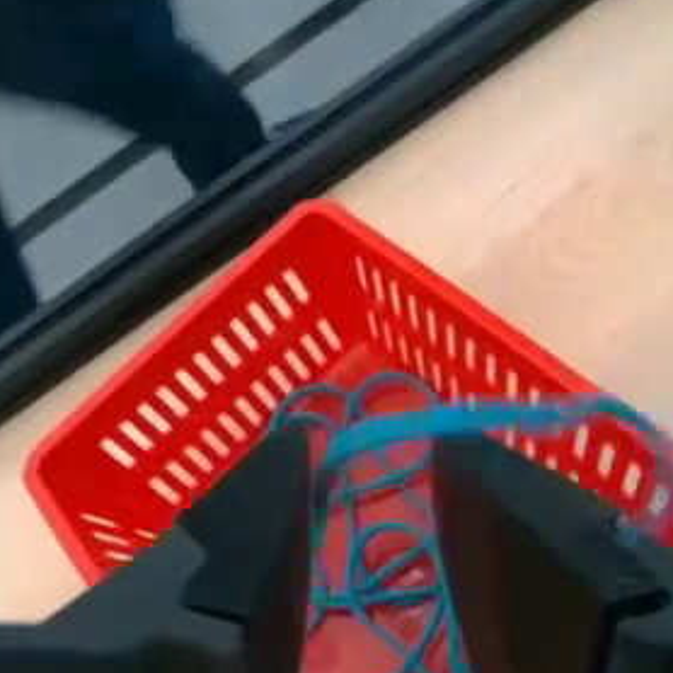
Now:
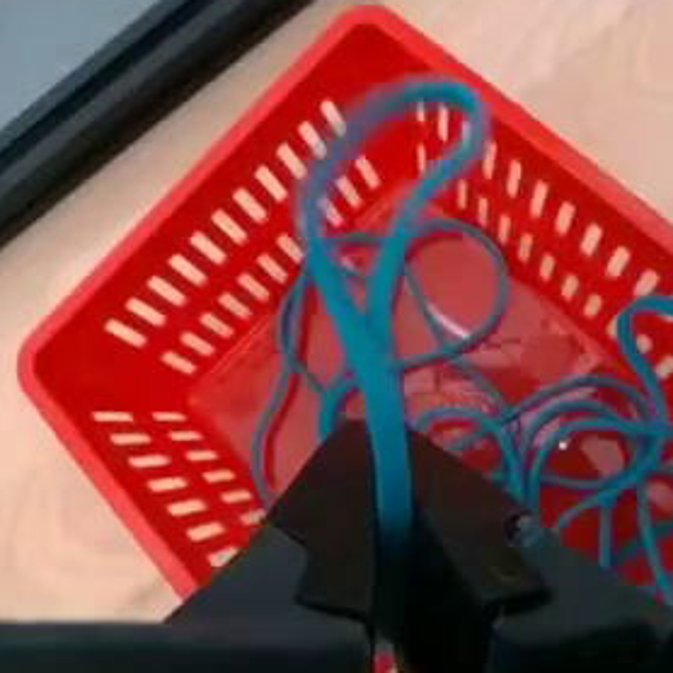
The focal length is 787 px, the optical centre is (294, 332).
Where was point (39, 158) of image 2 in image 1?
[69, 328]
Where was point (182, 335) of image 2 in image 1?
[168, 463]
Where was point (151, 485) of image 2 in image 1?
hidden
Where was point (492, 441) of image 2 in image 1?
[426, 562]
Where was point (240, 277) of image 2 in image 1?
[219, 415]
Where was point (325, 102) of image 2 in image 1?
[287, 272]
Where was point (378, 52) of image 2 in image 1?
[330, 236]
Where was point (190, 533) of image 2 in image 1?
hidden
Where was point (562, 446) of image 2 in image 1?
hidden
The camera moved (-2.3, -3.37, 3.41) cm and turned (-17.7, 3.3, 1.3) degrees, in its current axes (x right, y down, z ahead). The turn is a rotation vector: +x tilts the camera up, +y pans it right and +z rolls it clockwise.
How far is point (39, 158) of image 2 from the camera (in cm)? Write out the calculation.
In image 1: (69, 328)
Lens distortion: small
Without the rotation = (69, 328) rotated by (17.7, -3.3, -1.3) degrees = (3, 80)
Shift in y = 80 − 158 = -78 px
Pixels from centre = 80 − 332 = -252 px
Depth = (focal length × move down − pixels from centre × move ahead) / shift = (787 × (-3.37) − (-252) × 3.41) / (-78) = (-2652.19 − (-859.32)) / (-78) = -1792.87 / (-78) = 23.0 cm
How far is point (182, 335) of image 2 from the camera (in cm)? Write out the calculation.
In image 1: (168, 463)
Lens distortion: small
Without the rotation = (168, 463) rotated by (17.7, -3.3, -1.3) degrees = (122, 221)
Shift in y = 221 − 335 = -114 px
Pixels from centre = 221 − 332 = -111 px
Depth = (focal length × move down − pixels from centre × move ahead) / shift = (787 × (-3.37) − (-111) × 3.41) / (-114) = (-2652.19 − (-378.51)) / (-114) = -2273.68 / (-114) = 19.9 cm
